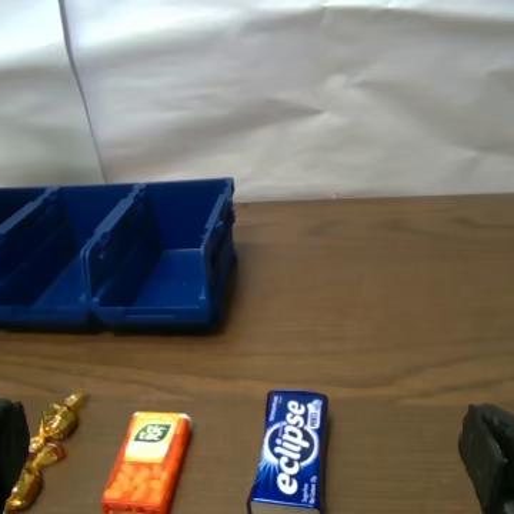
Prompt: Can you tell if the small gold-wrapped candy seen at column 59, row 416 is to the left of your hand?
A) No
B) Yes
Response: B)

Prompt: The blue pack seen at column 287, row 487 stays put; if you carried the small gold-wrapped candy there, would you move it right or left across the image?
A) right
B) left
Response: A)

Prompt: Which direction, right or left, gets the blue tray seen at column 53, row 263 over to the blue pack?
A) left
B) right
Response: B)

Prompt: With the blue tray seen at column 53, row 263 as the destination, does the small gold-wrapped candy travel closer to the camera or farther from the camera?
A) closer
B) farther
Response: B)

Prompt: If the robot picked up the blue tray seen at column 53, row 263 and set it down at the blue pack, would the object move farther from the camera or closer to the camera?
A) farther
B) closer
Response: B)

